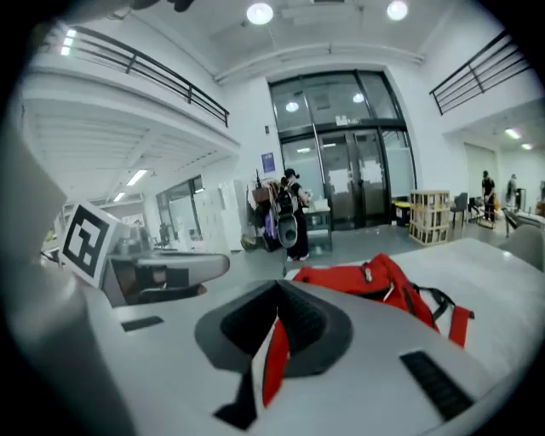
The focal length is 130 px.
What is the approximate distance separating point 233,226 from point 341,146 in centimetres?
321.7

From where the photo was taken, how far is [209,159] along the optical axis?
10.145ft

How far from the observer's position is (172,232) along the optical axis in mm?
4287

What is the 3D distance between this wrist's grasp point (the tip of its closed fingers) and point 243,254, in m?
2.800

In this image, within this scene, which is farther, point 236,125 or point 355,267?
point 236,125

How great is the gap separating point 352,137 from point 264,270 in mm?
3516

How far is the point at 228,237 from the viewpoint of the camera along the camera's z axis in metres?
2.925

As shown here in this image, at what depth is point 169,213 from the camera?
4161mm

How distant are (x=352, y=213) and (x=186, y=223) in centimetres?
520.9

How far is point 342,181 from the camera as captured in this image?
9.402 ft

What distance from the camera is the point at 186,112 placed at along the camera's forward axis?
1.401m

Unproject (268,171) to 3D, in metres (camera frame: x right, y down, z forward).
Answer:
(-0.215, -1.063, 2.880)

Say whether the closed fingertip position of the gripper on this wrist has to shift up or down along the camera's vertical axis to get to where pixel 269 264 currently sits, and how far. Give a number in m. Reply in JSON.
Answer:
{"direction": "down", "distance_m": 0.744}

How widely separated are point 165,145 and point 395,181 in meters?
5.345

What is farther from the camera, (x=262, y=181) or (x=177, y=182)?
(x=177, y=182)

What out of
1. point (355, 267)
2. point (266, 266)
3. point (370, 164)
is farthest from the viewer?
point (370, 164)

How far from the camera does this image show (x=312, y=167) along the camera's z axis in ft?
9.695

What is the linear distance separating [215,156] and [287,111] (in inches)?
88.08

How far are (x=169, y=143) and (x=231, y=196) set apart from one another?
68.83 inches

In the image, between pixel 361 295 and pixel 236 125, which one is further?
pixel 236 125

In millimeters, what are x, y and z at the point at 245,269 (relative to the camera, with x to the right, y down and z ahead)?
(-547, 884, 2062)

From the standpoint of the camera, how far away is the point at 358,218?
292.7cm

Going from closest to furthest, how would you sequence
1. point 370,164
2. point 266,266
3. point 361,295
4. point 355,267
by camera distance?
point 361,295 < point 355,267 < point 266,266 < point 370,164

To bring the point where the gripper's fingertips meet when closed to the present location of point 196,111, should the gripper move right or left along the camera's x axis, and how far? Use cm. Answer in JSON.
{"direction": "left", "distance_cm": 133.7}

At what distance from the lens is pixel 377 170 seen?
2604mm

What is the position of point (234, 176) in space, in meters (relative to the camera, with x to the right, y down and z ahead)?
(-1.094, -1.030, 3.077)

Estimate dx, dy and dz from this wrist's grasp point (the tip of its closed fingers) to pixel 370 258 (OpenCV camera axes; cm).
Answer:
(144.0, 58.7, 160.7)
